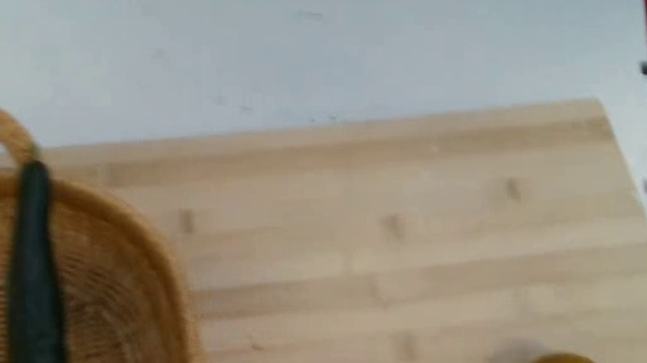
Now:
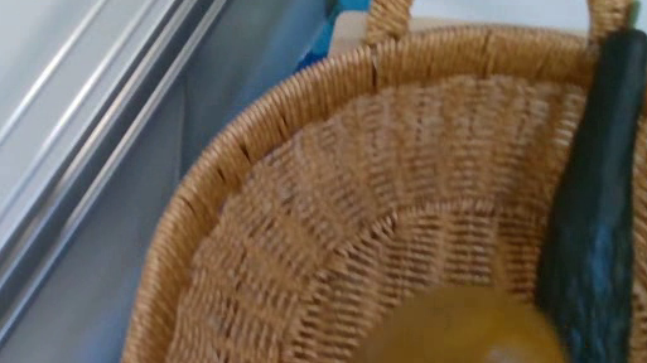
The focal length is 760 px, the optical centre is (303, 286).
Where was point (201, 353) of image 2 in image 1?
out of view
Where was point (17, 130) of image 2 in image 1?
out of view
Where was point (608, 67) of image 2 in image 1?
[22, 188]
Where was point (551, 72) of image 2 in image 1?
[6, 192]
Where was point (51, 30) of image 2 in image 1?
out of view
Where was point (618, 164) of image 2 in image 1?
[37, 248]
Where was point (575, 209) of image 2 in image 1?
[17, 281]
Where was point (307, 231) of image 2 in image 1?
out of view
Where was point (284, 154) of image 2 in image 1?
out of view
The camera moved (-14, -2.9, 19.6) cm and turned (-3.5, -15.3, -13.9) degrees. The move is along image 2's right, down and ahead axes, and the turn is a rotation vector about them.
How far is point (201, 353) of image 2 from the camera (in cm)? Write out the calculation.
Match in image 1: out of view, so can't triangulate
Estimated depth ≈ 32.4 cm
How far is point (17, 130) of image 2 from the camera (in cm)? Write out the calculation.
Match in image 1: out of view, so can't triangulate
Estimated depth ≈ 42.0 cm
